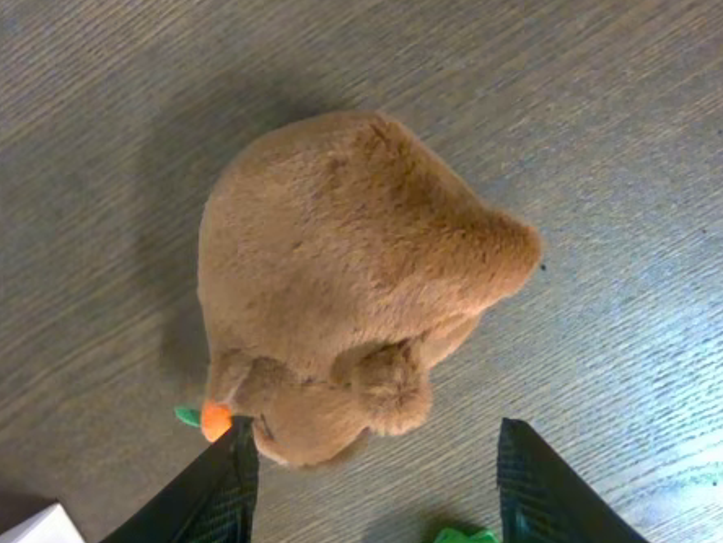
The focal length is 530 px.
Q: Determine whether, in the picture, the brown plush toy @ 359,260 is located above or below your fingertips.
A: The brown plush toy @ 359,260 appears above the fingertips in the picture.
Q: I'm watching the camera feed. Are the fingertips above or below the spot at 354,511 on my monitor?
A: The fingertips appear above the spot at 354,511 in the image.
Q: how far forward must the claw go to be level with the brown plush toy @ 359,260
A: 0.050 meters or so.
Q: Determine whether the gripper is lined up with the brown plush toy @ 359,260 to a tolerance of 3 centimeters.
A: yes
